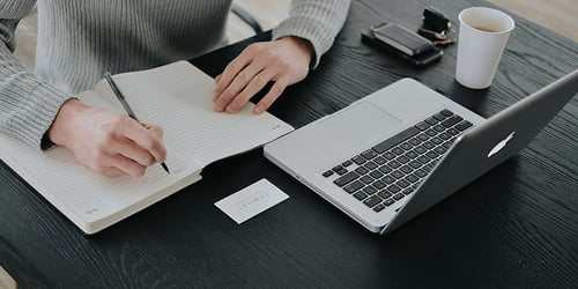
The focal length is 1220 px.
Is the white business card at less than 0.8 m from the camera? True or false?
False
What's the distance to the laptop keyboard from the camera position in m?
1.52 m
Need depth of the black smartphone from the camera. Report lengths in m.
1.76 m
